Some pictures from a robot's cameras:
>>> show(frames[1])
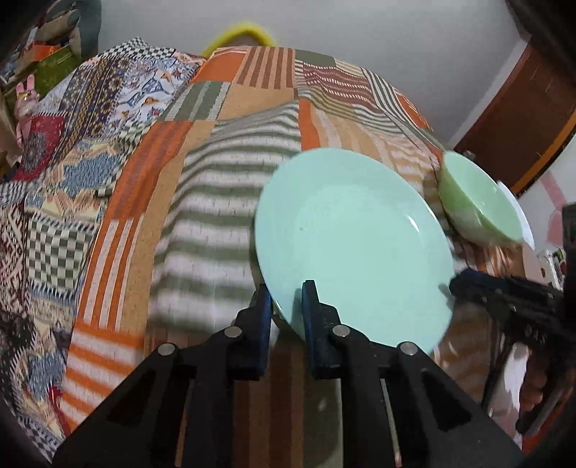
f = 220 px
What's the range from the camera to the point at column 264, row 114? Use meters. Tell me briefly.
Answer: 0.239m, roughly.
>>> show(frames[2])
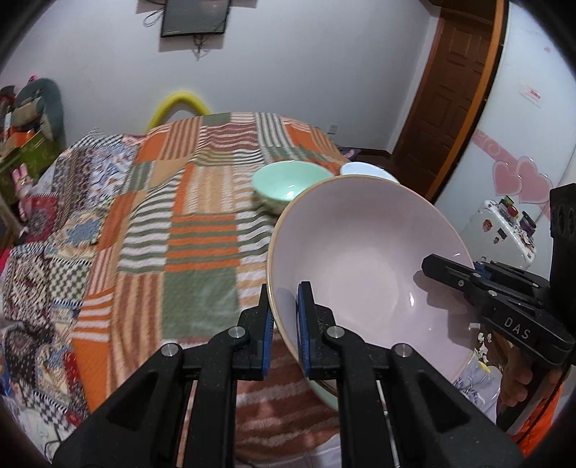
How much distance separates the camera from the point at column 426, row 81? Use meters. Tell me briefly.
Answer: 1.478m.
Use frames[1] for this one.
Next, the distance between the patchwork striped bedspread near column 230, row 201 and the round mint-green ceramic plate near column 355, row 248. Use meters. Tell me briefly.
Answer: I'd say 0.097m.
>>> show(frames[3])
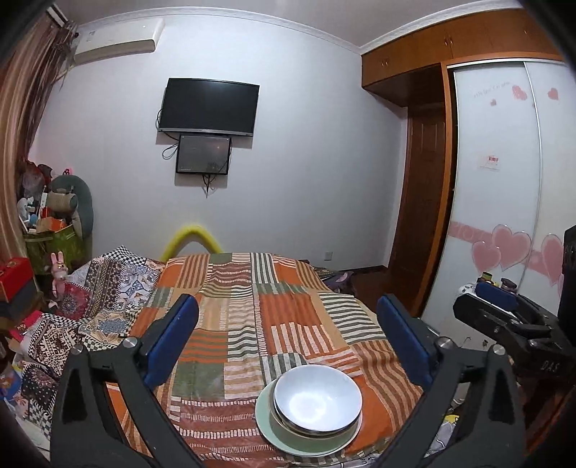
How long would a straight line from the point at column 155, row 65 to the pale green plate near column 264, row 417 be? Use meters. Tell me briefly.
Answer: Somewhere around 2.118m.
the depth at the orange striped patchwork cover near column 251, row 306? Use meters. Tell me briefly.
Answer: Looks like 0.625m.
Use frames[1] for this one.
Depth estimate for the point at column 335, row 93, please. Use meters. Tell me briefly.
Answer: Depth: 0.373m.
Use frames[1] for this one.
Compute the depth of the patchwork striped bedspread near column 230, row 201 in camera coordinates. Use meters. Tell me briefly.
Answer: Roughly 0.155m.
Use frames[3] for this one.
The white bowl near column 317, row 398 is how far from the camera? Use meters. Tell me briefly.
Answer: The camera is 0.311m from the white bowl near column 317, row 398.
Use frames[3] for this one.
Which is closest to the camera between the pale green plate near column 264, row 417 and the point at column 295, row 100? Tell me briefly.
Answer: The pale green plate near column 264, row 417, by the look of it.
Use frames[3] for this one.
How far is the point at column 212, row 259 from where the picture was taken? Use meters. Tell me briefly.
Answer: Looks like 0.990m.
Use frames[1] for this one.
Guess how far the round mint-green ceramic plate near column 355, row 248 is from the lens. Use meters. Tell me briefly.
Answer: Roughly 0.155m from the viewpoint.
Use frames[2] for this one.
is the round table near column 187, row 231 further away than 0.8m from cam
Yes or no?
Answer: no
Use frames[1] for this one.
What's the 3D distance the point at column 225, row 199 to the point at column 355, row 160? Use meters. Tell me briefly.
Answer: Around 0.114m.
